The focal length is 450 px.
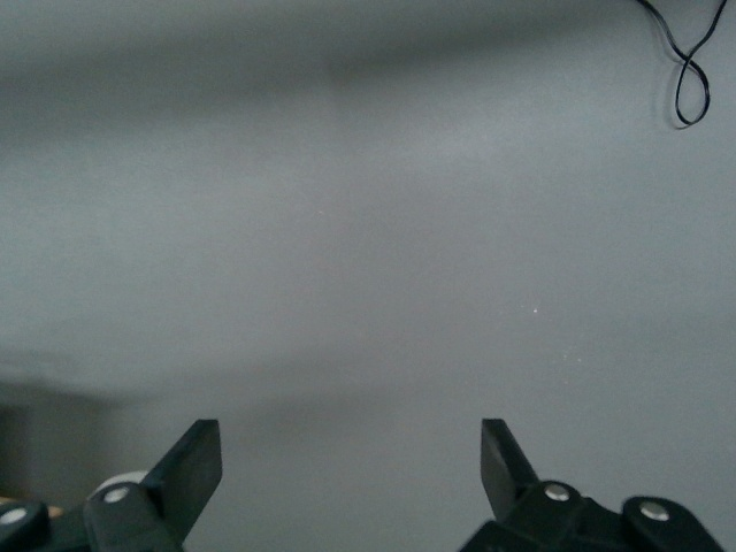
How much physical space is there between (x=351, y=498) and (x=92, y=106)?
60.0 cm

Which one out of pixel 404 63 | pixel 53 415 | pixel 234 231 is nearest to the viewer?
pixel 404 63

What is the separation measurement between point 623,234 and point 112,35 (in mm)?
655

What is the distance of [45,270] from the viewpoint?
1.861 feet

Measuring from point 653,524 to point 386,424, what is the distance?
1.693ft

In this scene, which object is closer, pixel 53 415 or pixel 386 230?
pixel 386 230

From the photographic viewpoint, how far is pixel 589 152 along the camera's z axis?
0.523m

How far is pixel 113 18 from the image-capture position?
1.694 ft

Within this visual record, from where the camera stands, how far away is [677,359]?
0.559 m

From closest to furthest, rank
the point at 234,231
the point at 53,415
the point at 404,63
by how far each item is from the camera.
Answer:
the point at 404,63
the point at 234,231
the point at 53,415

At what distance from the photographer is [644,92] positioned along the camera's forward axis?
20.11 inches

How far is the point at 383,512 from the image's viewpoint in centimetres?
60.6

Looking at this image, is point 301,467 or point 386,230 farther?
point 301,467

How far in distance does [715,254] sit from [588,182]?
0.183 meters

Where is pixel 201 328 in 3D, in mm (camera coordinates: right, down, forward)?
(-218, 65, 572)

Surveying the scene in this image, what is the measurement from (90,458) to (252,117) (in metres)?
0.509

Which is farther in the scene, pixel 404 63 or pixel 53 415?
pixel 53 415

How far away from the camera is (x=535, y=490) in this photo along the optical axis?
10.6 cm

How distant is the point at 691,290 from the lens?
0.545 metres

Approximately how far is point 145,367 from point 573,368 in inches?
21.90

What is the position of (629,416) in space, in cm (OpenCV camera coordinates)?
(33.6, 18.1, 57.4)

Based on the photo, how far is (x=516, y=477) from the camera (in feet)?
0.372

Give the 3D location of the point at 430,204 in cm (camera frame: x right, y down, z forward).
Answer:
(7.2, -8.9, 53.8)
